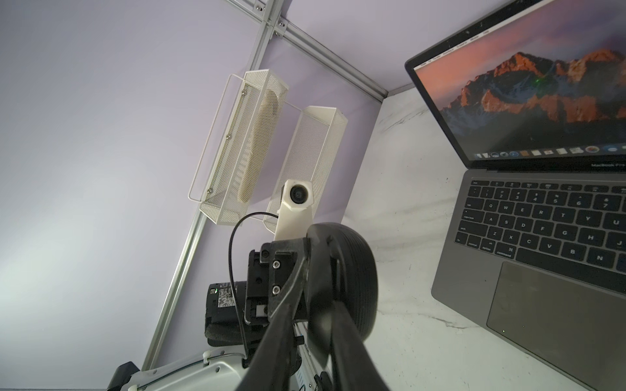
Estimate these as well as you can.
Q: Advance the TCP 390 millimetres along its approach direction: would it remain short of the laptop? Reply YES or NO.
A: NO
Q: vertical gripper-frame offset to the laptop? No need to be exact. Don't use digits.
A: seventy-eight millimetres up
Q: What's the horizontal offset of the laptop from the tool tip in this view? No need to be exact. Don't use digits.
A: two hundred twenty-six millimetres to the right
